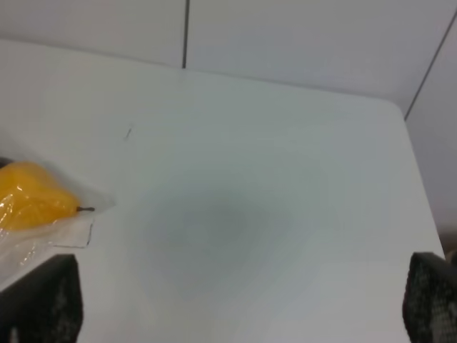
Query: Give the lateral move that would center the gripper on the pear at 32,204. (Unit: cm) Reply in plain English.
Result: 20.6 centimeters to the left or so.
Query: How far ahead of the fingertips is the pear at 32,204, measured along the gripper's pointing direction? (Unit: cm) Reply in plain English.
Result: 33.2 centimeters.
